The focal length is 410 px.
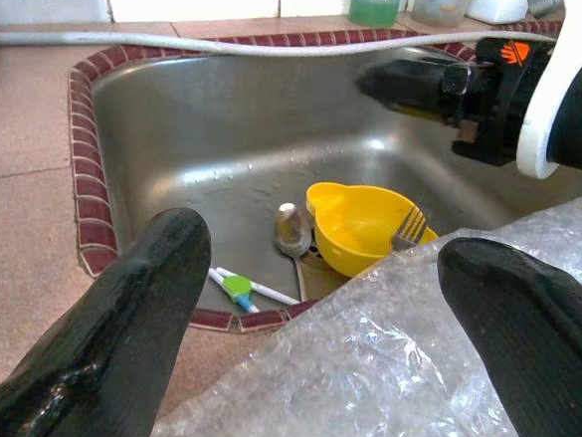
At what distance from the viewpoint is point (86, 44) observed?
1.201ft

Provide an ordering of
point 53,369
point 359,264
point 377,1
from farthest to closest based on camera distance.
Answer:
point 377,1
point 359,264
point 53,369

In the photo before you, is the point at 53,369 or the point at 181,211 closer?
the point at 53,369

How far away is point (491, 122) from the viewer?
0.635ft

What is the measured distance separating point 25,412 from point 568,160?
206 millimetres

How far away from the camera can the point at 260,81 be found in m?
0.434

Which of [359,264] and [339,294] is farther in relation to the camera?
[359,264]

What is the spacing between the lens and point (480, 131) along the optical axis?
20.2 cm

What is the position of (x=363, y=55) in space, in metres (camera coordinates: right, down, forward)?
(0.085, -0.190, 0.464)

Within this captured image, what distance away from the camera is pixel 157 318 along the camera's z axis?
74 mm

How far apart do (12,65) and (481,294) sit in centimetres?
38.0

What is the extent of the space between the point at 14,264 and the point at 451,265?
179 mm

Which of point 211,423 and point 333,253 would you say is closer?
point 211,423

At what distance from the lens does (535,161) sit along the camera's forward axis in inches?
7.03

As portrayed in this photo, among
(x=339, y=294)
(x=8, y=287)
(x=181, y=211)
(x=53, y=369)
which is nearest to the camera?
(x=53, y=369)

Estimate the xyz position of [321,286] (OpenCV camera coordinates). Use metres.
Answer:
(0.029, 0.064, 0.380)

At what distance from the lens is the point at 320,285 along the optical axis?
14.99 inches

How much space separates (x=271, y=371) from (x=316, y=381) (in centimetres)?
1.3

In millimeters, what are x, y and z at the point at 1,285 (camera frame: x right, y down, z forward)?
(-121, 28, 167)

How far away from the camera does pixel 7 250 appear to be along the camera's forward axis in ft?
0.596

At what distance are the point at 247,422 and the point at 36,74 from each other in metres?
0.328

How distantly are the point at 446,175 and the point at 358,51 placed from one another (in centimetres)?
18.6

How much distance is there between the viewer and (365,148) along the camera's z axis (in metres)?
0.541
